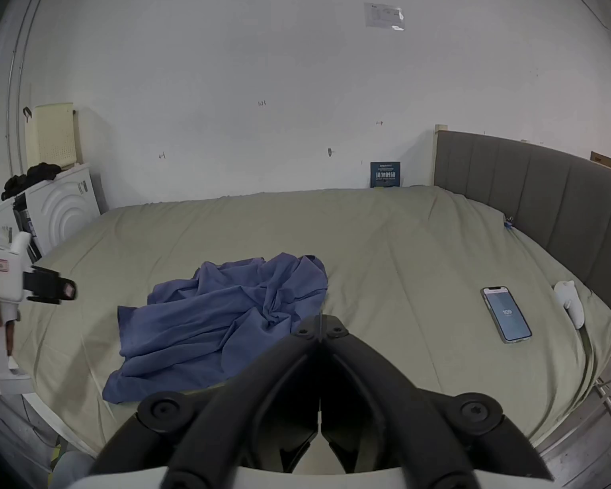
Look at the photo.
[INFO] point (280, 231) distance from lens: 714 millimeters.
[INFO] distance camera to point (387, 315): 381 millimeters.
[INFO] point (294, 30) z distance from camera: 796 millimeters.
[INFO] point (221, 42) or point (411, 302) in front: Point (411, 302).
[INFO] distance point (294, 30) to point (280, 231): 1041 millimeters.
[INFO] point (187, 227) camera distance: 786 millimeters.
